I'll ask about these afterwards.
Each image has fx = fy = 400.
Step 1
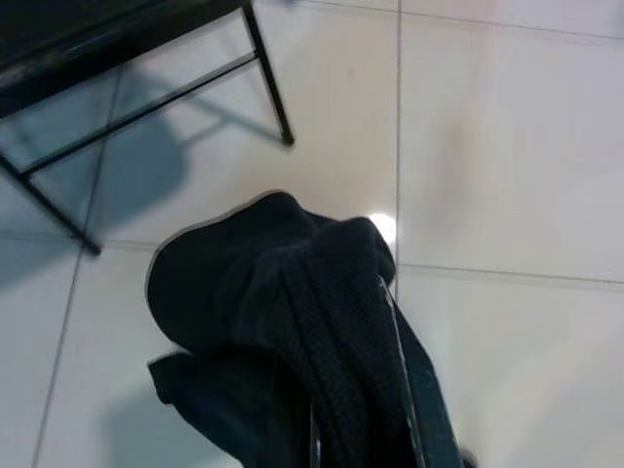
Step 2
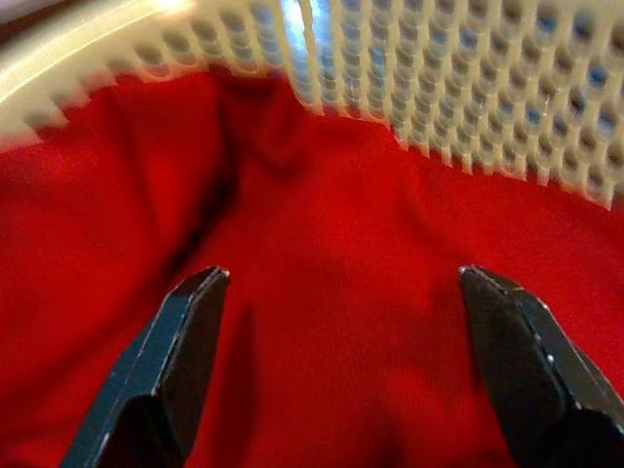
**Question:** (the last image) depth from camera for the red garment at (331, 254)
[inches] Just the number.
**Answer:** 4.6

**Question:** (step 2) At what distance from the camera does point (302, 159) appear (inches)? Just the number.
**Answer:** 5.5

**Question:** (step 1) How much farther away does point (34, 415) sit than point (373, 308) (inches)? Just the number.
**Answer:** 22.6

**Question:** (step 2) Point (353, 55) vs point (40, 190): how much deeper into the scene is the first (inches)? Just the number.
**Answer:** 2.3

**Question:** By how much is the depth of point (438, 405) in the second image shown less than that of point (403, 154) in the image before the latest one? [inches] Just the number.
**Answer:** 28.0

